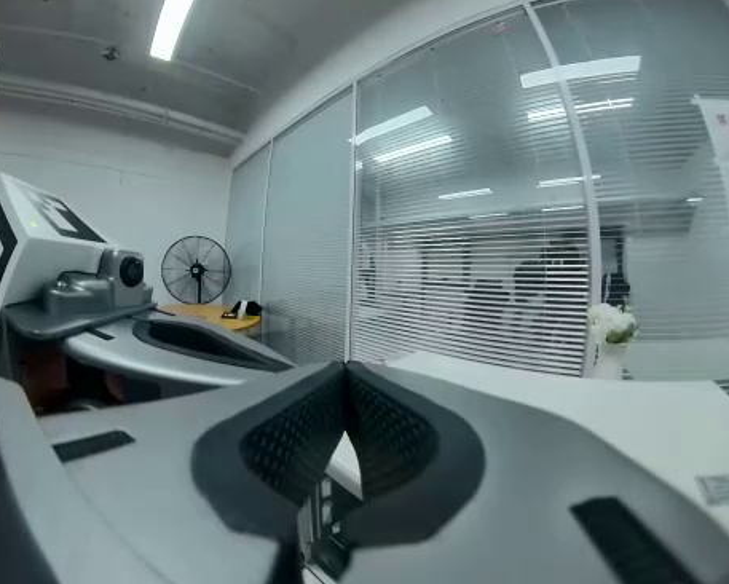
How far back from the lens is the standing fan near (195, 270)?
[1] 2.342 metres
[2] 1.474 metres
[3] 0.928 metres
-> 1
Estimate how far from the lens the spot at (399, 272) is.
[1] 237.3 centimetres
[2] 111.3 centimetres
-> 2
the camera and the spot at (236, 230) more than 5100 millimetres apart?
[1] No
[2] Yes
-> 1
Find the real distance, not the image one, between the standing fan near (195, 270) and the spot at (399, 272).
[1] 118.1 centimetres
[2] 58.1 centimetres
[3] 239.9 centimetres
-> 3
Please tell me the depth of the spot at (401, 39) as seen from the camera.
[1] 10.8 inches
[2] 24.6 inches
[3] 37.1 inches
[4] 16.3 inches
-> 3
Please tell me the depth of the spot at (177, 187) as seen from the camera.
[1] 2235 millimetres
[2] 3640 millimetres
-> 1
